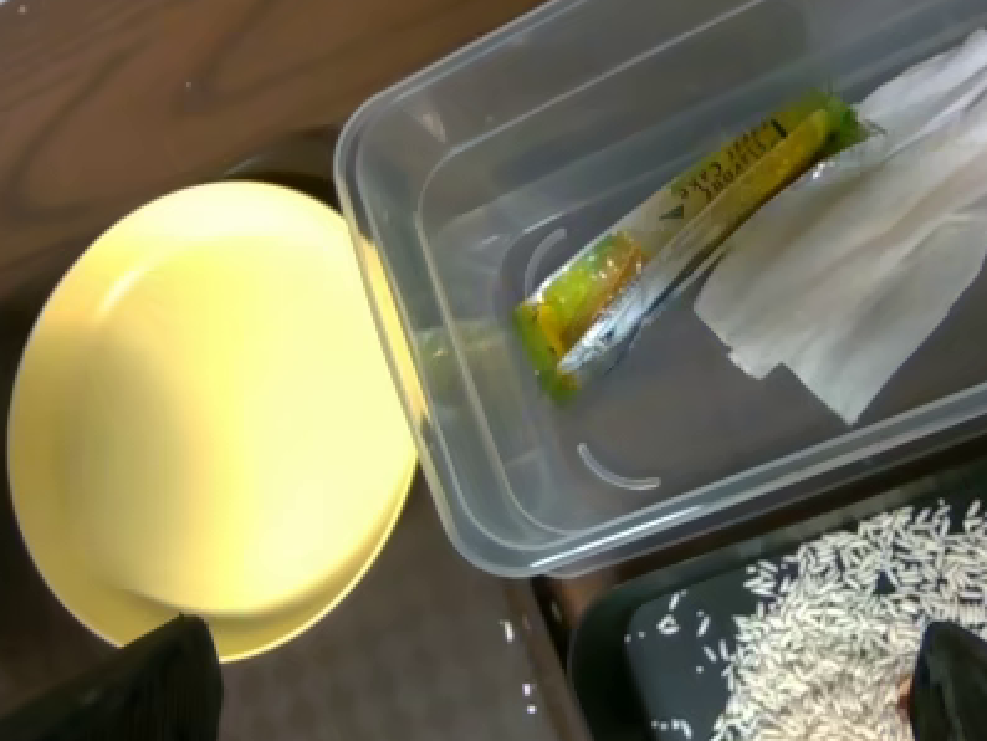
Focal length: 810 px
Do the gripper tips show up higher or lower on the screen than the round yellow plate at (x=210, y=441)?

lower

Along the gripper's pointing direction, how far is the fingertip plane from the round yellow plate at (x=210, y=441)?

21.6 cm

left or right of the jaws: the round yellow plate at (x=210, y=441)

left

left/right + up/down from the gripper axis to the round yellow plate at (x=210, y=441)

14.1 cm to the left and 8.1 cm down

